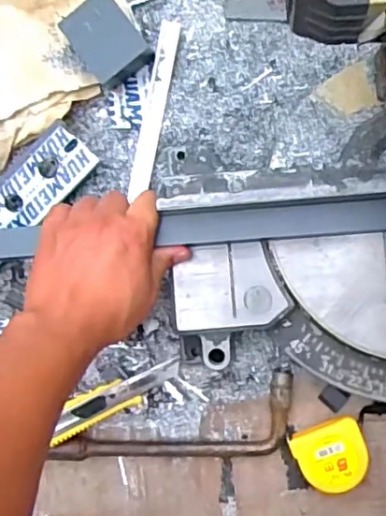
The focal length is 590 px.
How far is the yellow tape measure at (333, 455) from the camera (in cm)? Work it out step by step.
Opposite edges: (299, 470), (366, 445)
True size ~ 7.2 cm
Size in the image = sqrt((366 - 299)**2 + (470 - 445)**2) = 72 px
Distance = focal length * true size / size in the image = 590 * 7.2 / 72 = 59.0 cm
